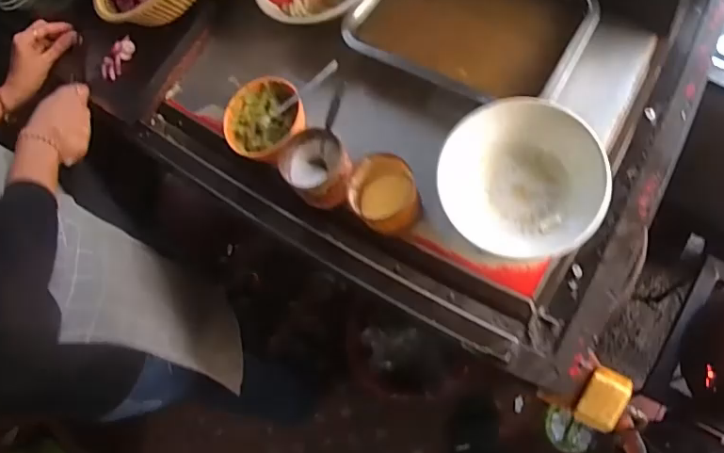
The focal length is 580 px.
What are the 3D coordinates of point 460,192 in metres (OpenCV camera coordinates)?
(0.091, -0.031, 0.530)

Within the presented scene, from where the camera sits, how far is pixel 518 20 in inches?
22.61

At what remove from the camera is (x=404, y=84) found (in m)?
0.623

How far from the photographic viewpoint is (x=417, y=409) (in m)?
1.226

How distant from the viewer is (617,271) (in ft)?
1.639

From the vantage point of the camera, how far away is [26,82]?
670 millimetres

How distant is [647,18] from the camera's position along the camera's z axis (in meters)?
0.548

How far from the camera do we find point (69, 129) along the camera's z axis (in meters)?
0.601

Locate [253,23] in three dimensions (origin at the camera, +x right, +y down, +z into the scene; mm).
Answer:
(-145, -248, 693)

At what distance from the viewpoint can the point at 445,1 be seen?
0.615 meters

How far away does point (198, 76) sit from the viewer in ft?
2.336

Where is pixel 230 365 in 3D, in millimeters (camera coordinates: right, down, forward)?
(-208, 212, 860)
